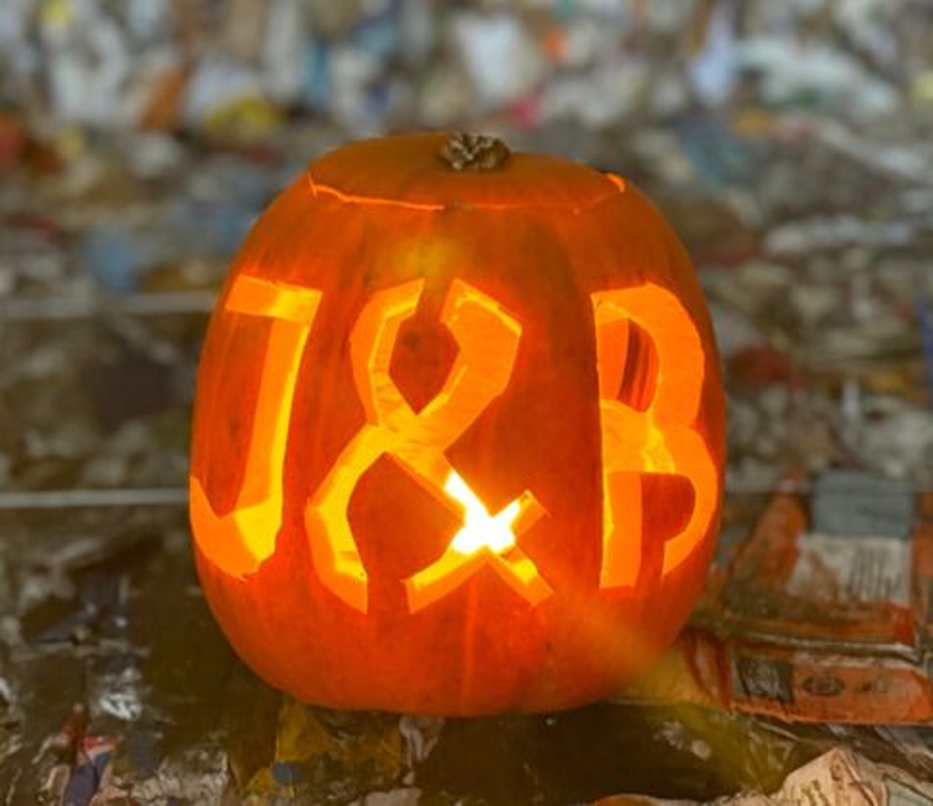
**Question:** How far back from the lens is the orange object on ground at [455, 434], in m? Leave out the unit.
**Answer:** 0.935

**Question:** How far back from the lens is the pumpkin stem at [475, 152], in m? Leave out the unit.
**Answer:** 0.991

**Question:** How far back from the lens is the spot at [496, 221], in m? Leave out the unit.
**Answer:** 0.953

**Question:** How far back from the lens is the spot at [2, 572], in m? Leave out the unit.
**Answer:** 1.187

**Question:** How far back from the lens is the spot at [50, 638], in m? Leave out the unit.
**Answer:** 1.113

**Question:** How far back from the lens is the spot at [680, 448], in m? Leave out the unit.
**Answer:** 0.979

